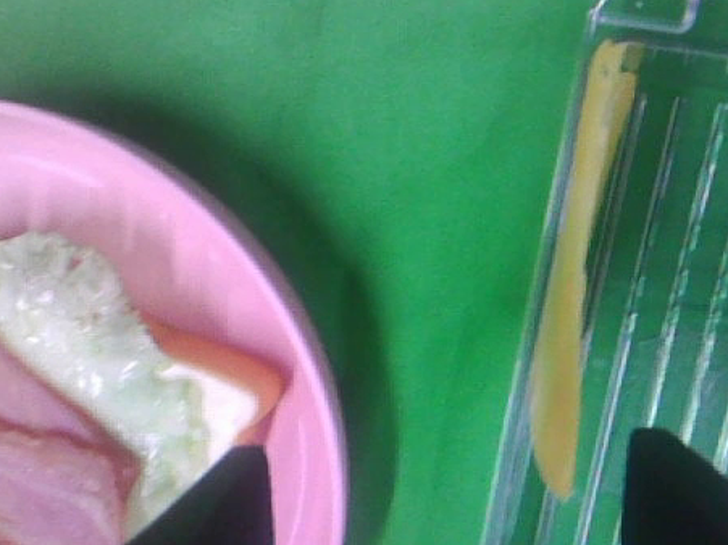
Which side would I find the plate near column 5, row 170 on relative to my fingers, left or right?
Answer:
left
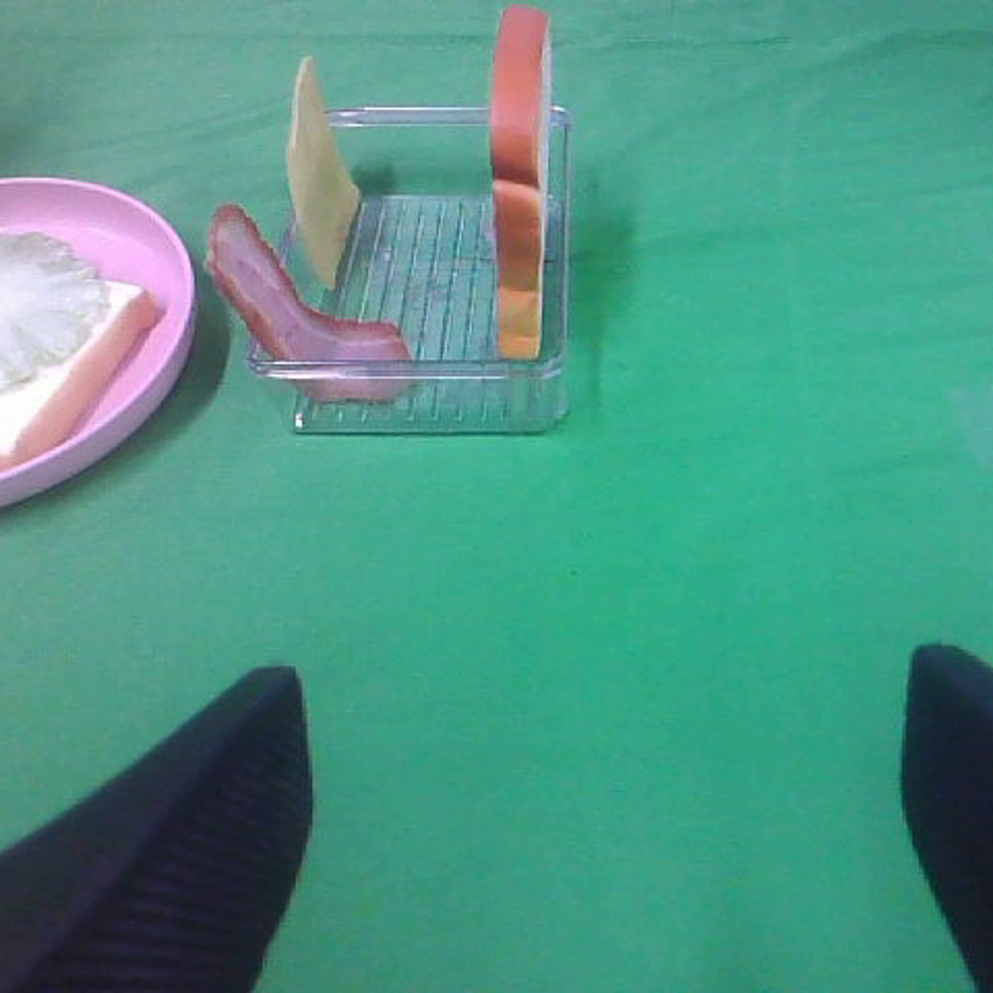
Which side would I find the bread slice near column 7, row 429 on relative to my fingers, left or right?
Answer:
left
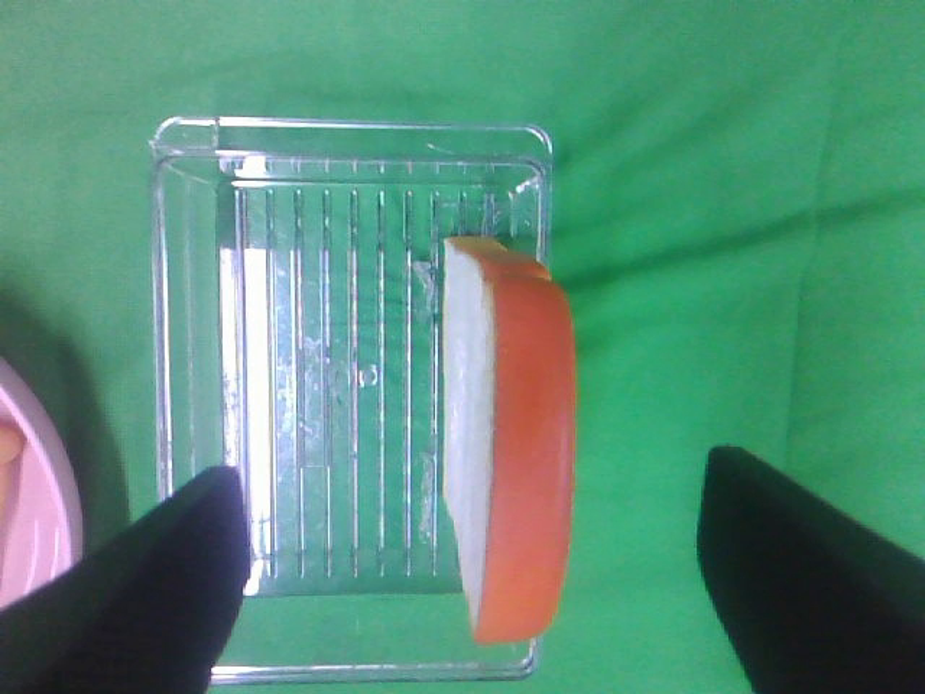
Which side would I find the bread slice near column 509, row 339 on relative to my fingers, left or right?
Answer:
right
